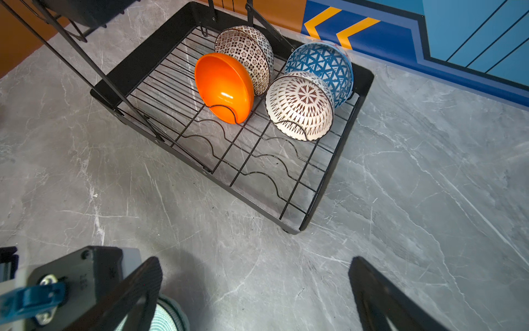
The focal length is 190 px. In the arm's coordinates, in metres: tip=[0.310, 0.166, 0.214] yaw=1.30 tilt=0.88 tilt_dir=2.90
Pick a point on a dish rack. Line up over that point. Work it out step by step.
Dish rack: pixel (274, 170)
Going straight down, the gripper lands at: (261, 253)
Gap right in the picture ≈ 0.025 m
Gap up in the picture ≈ 0.124 m
Picture right, in the arm's axes = (cos(yaw), sin(yaw)) = (cos(1.30), sin(1.30)) = (0.267, 0.964)
Picture up, in the arm's axes = (-sin(yaw), cos(yaw)) = (-0.964, 0.267)
Move = gap right × picture right + gap up × picture up = 0.025 × (0.267, 0.964) + 0.124 × (-0.964, 0.267) = (-0.113, 0.057) m
New position = tip + move = (0.310, 0.166) + (-0.113, 0.057) = (0.197, 0.223) m
Length of the move = √((-0.113)² + 0.057²) = 0.127 m
Lined up before moving (within 0.02 m)? 0.127 ≥ 0.02, so no
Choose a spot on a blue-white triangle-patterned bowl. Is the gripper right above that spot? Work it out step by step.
Blue-white triangle-patterned bowl: pixel (318, 58)
Going straight down, the gripper lands at: (261, 253)
Gap right in the picture ≈ 0.108 m
Gap up in the picture ≈ 0.298 m
Picture right, in the arm's axes = (cos(yaw), sin(yaw)) = (cos(1.30), sin(1.30)) = (0.267, 0.964)
Picture up, in the arm's axes = (-sin(yaw), cos(yaw)) = (-0.964, 0.267)
Move = gap right × picture right + gap up × picture up = 0.108 × (0.267, 0.964) + 0.298 × (-0.964, 0.267) = (-0.258, 0.184) m
New position = tip + move = (0.310, 0.166) + (-0.258, 0.184) = (0.052, 0.350) m
Length of the move = √((-0.258)² + 0.184²) = 0.317 m
Lined up (within 0.02 m)? 0.317 ≥ 0.02, so no
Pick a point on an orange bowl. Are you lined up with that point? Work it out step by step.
Orange bowl: pixel (223, 79)
Going straight down, the gripper lands at: (261, 253)
Gap right in the picture ≈ -0.063 m
Gap up in the picture ≈ 0.264 m
Picture right, in the arm's axes = (cos(yaw), sin(yaw)) = (cos(1.30), sin(1.30)) = (0.267, 0.964)
Picture up, in the arm's axes = (-sin(yaw), cos(yaw)) = (-0.964, 0.267)
Move = gap right × picture right + gap up × picture up = -0.063 × (0.267, 0.964) + 0.264 × (-0.964, 0.267) = (-0.271, 0.010) m
New position = tip + move = (0.310, 0.166) + (-0.271, 0.010) = (0.039, 0.176) m
Length of the move = √((-0.271)² + 0.010²) = 0.271 m
Lined up (within 0.02 m)? 0.271 ≥ 0.02, so no
